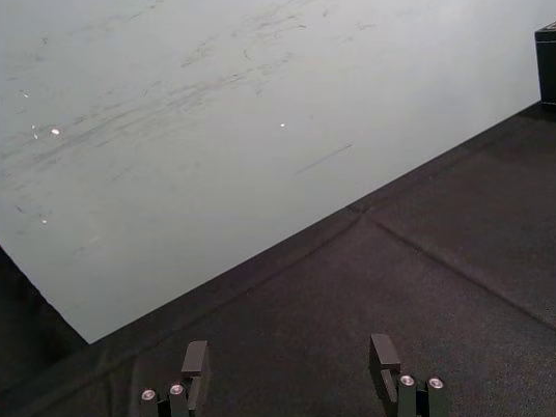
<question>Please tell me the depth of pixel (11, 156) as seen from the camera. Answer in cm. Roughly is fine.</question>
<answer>I'd estimate 60 cm.</answer>
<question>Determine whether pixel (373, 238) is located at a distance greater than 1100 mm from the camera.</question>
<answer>nope</answer>
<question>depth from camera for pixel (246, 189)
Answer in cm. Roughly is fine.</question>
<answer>Estimated at 68 cm.</answer>
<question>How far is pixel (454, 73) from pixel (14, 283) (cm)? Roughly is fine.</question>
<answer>roughly 79 cm</answer>
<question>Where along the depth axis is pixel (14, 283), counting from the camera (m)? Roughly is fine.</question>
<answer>Depth: 0.61 m.</answer>
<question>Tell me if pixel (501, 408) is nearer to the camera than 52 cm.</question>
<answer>yep</answer>
